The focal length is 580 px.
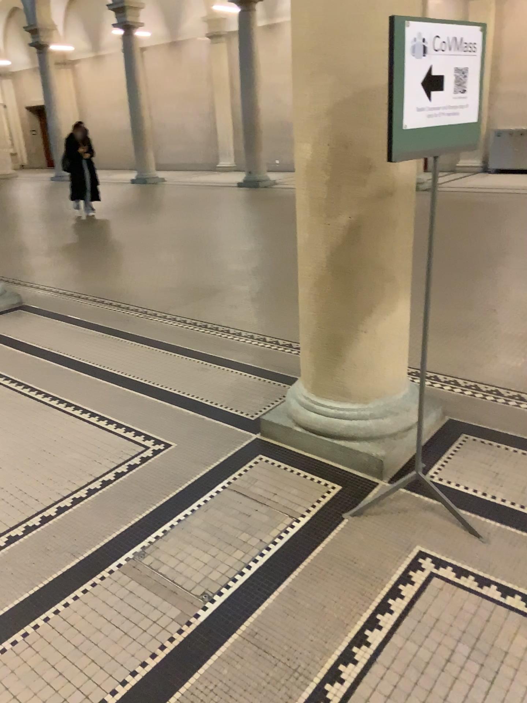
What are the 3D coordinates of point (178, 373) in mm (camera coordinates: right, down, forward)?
(-562, 199, 3900)

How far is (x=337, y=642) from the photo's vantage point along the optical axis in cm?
183

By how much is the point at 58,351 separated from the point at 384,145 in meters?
3.05

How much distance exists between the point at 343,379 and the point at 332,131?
111cm

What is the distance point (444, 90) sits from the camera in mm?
1936

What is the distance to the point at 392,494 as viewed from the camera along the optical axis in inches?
99.3

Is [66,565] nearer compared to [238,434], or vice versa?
[66,565]

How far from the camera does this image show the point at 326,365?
279cm

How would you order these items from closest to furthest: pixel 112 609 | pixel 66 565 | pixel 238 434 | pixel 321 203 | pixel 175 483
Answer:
pixel 112 609 → pixel 66 565 → pixel 321 203 → pixel 175 483 → pixel 238 434

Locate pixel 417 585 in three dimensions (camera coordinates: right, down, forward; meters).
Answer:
(0.54, 0.85, 2.05)

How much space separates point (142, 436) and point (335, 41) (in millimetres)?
2114

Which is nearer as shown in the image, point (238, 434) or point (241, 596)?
point (241, 596)

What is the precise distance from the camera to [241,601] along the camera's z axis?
2.02 meters

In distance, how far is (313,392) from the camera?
287 centimetres

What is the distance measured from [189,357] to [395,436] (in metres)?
1.83

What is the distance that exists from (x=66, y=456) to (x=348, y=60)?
89.8 inches

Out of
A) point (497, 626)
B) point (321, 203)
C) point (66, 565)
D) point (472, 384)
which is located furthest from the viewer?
point (472, 384)

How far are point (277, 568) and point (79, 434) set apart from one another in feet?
5.05

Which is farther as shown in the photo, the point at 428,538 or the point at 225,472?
the point at 225,472

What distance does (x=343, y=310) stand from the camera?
104 inches

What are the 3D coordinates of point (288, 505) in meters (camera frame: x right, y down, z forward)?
(0.11, 0.70, 2.52)

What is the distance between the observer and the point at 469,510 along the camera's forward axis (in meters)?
2.38

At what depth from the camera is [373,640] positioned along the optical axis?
72.5 inches
